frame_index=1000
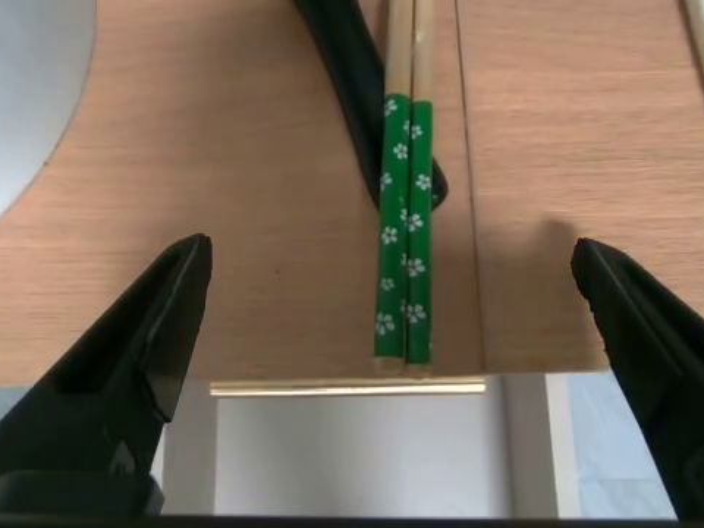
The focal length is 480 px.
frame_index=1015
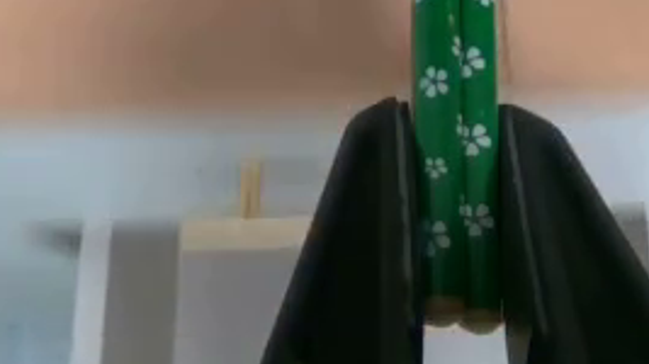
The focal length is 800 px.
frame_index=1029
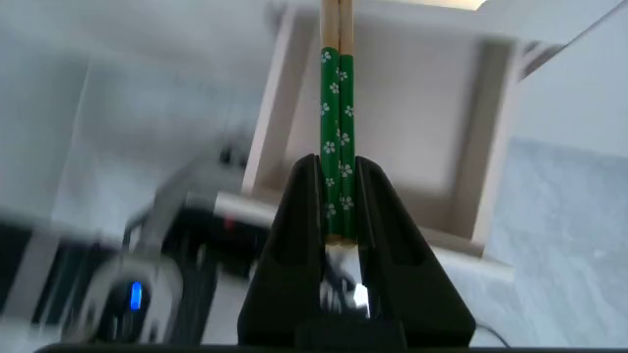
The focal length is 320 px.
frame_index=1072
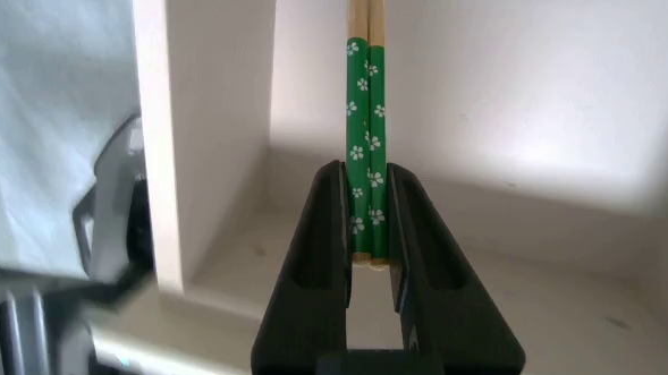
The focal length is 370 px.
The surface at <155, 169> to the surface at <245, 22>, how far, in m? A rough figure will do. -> 0.10 m.
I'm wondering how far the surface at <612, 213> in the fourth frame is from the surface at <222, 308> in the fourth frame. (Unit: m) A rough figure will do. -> 0.27 m.
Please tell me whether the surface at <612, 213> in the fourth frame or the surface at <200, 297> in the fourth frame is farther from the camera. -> The surface at <612, 213> in the fourth frame.
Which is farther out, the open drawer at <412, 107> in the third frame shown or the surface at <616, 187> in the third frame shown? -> The surface at <616, 187> in the third frame shown.
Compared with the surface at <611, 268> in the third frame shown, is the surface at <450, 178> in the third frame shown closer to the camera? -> Yes.
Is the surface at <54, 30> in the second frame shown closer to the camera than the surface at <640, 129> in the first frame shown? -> No.
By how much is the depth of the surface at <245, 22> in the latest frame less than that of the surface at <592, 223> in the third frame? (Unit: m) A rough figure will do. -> 0.59 m.
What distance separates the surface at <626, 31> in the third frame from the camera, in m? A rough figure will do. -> 0.33 m.
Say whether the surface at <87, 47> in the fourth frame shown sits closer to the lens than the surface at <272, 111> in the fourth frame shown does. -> No.
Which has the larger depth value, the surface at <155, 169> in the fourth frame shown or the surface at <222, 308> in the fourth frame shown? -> The surface at <222, 308> in the fourth frame shown.
